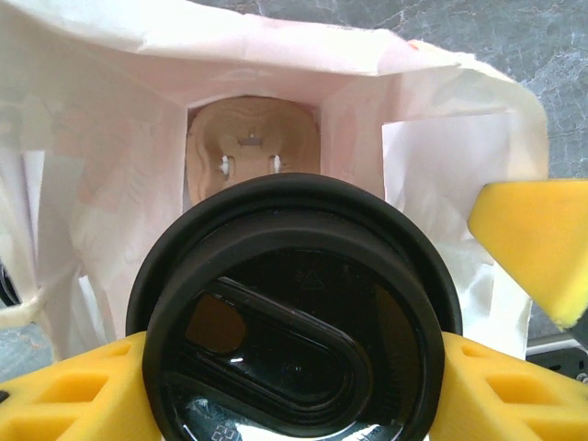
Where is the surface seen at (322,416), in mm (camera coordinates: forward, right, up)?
(84, 8, -46)

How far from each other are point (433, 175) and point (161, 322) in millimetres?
95

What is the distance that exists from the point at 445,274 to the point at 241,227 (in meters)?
0.053

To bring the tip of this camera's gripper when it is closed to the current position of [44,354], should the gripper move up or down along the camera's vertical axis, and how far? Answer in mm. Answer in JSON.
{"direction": "down", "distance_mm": 93}

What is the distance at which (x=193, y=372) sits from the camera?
8.0cm

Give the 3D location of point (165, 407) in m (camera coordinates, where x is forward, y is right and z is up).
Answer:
(0.080, -0.028, -0.041)

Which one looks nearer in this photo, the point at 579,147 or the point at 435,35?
the point at 435,35

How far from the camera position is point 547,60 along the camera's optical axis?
37.6cm

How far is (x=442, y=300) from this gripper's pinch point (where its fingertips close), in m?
0.041

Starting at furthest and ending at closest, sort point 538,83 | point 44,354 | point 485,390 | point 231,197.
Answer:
1. point 538,83
2. point 44,354
3. point 231,197
4. point 485,390

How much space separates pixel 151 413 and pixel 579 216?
0.106 meters

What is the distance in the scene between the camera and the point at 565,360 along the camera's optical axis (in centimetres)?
41.7

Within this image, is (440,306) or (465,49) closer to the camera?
(440,306)

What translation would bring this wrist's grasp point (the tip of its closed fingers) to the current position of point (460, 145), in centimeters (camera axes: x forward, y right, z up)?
(1.5, 5.0, 5.8)

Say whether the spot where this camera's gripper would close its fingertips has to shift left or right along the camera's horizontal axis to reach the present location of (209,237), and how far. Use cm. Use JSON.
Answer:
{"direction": "left", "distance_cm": 2.0}

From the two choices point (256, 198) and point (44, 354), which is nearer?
point (256, 198)

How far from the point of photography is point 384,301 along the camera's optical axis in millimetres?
79

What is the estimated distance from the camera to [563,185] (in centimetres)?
8.2

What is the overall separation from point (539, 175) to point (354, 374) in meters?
0.074

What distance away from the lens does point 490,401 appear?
0.064 m

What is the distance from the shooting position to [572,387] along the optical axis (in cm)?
6.6

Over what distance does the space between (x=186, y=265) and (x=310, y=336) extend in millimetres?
32

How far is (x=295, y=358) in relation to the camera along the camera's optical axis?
0.083 m

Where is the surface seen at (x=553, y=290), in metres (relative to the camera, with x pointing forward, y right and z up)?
(0.080, 0.059, -0.015)

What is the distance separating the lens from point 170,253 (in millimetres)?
89

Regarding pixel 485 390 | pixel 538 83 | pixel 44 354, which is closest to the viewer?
pixel 485 390

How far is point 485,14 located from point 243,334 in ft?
1.375
